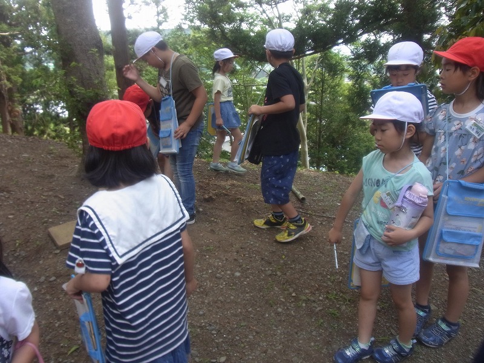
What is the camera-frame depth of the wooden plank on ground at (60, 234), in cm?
310.0
